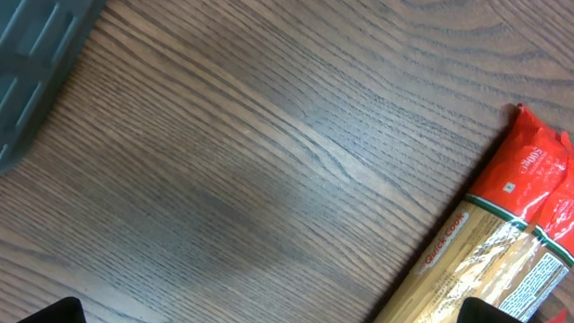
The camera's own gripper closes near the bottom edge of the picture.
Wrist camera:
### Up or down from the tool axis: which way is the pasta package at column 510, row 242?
down

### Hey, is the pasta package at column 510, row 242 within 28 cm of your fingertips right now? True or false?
true

